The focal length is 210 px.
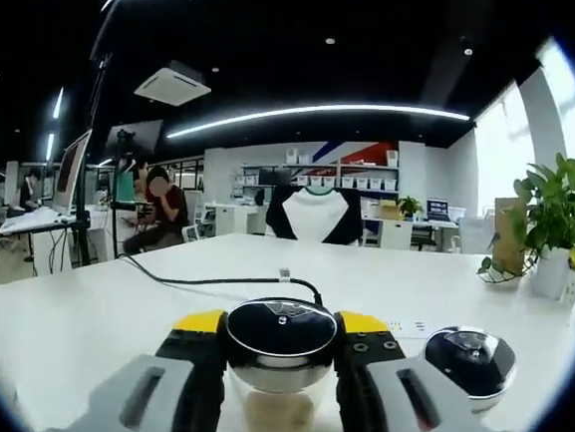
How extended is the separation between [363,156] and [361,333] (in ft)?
17.076

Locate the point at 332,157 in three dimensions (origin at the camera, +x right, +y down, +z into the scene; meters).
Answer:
(1.113, -1.454, 4.983)

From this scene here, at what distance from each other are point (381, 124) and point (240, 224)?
3710mm

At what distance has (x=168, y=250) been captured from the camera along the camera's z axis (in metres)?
0.605

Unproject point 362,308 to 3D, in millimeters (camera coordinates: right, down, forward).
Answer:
(134, 164, 330)

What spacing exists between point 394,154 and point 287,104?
8.860 ft

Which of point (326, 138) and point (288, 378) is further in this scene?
point (326, 138)

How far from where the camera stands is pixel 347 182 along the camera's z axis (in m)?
4.762

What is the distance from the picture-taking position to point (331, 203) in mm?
1023

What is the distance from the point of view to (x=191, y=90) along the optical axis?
8.278 feet

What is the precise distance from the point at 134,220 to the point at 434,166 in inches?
223.60

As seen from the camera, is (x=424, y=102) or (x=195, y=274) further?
(x=424, y=102)

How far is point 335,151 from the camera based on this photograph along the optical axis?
4.966 metres

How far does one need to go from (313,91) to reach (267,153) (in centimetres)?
253.8

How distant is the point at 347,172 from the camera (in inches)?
189.39

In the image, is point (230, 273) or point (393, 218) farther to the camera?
point (393, 218)

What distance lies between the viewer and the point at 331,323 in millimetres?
94

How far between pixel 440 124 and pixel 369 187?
2.327 metres

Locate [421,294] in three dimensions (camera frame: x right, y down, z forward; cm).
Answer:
(29.4, 17.0, 36.9)

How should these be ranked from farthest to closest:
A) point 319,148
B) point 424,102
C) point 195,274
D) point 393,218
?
point 319,148 → point 424,102 → point 393,218 → point 195,274

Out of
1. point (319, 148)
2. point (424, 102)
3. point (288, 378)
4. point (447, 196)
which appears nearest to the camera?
point (288, 378)

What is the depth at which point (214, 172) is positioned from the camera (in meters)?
5.462

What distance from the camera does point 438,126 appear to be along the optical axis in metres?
3.455
